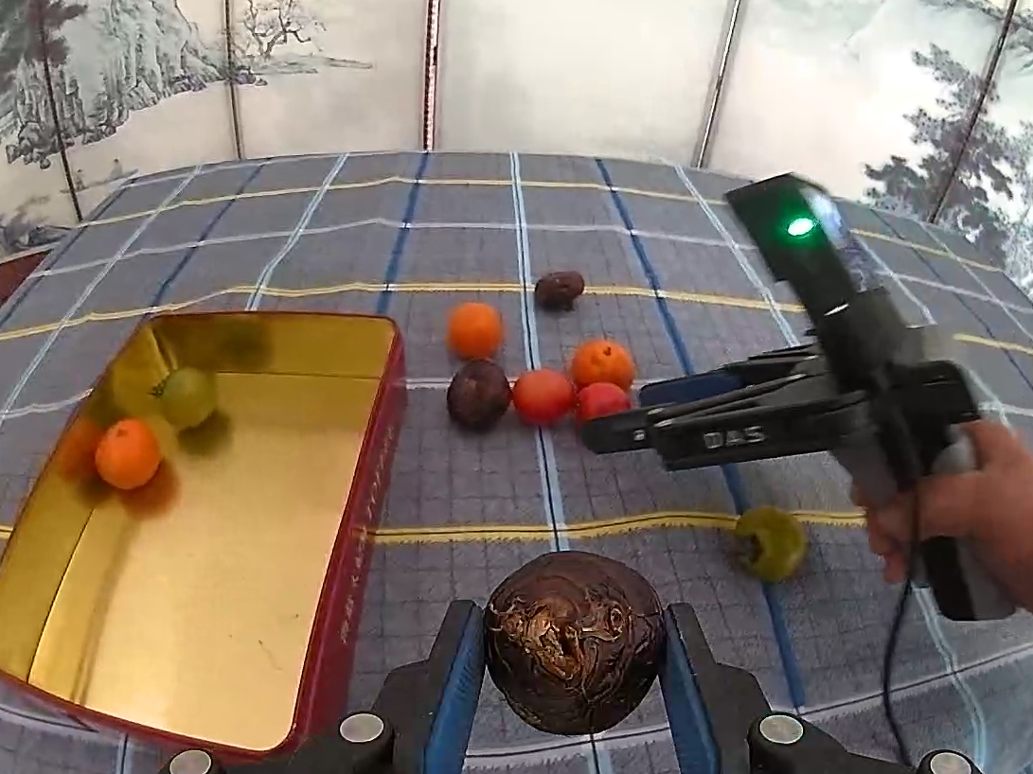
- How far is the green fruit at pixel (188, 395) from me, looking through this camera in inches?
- 11 inches.
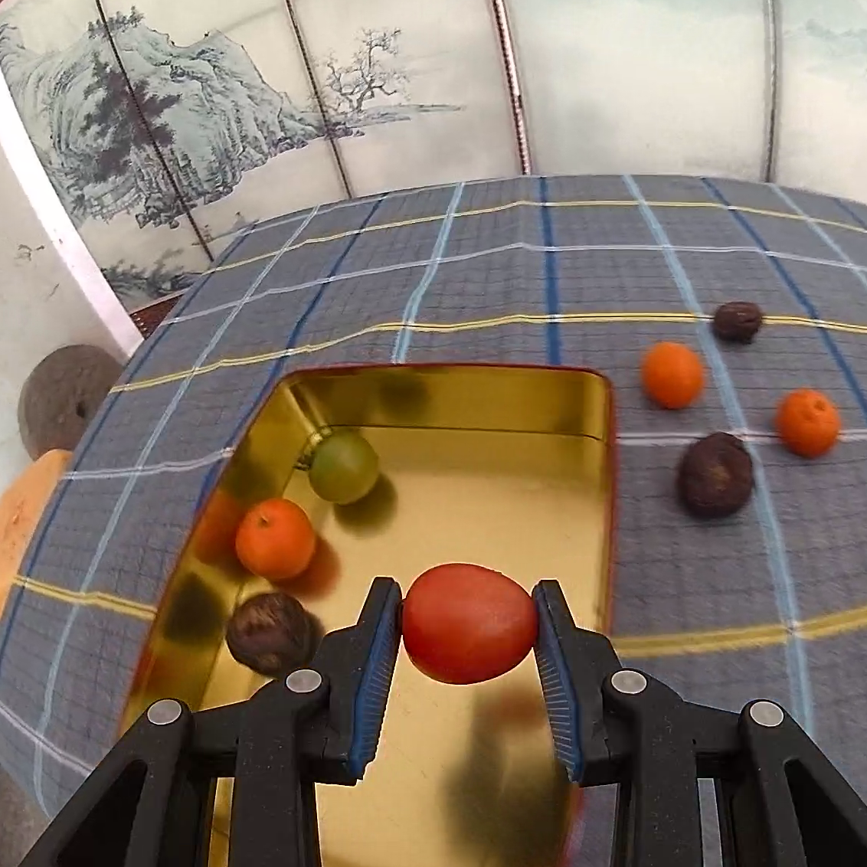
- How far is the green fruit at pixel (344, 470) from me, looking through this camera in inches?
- 9 inches.
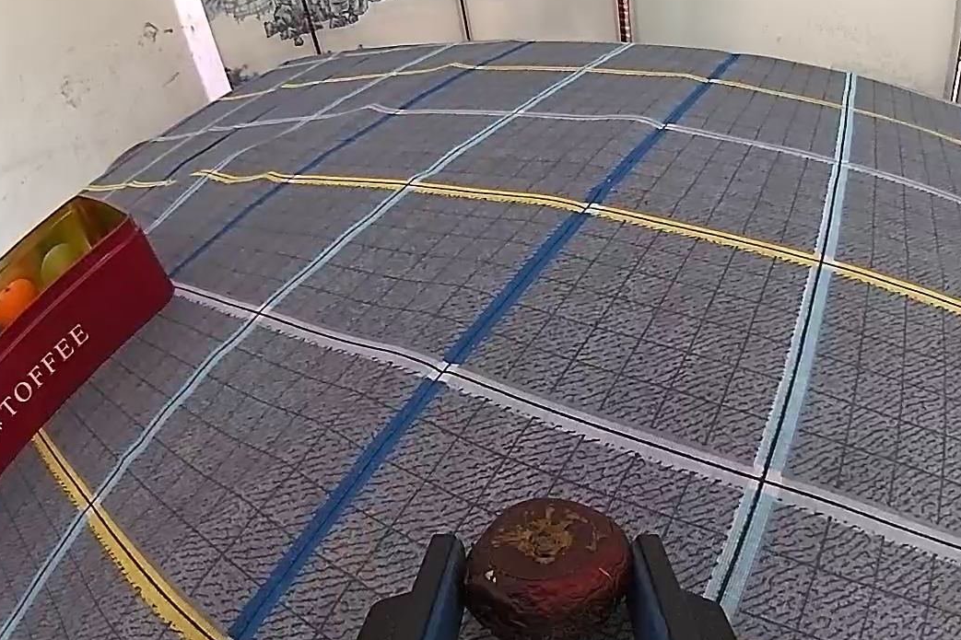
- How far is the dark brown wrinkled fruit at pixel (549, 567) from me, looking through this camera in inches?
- 4 inches.
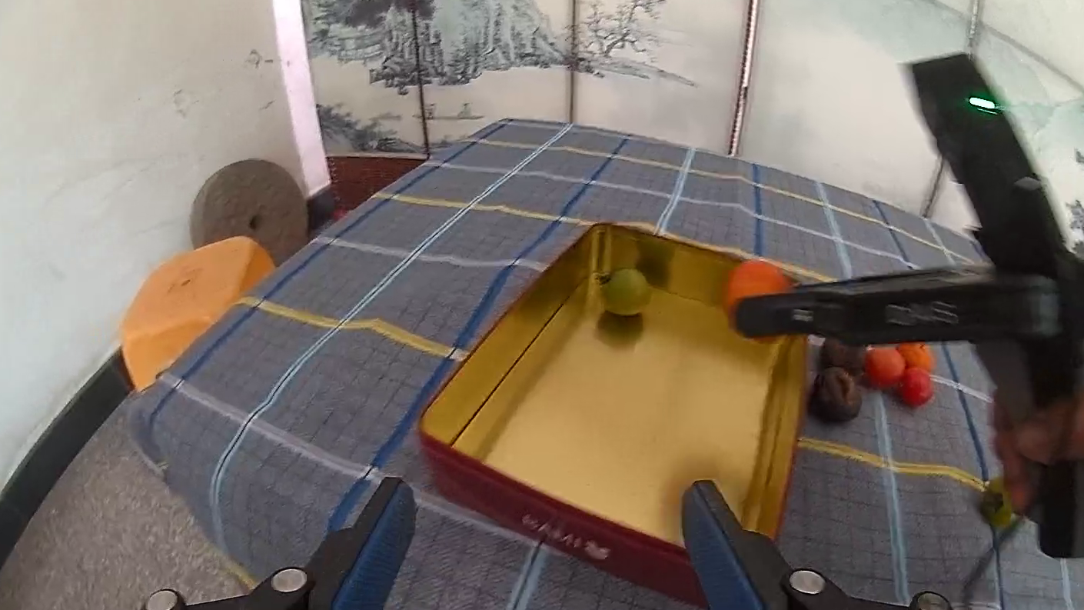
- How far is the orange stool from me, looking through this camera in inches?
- 26 inches.
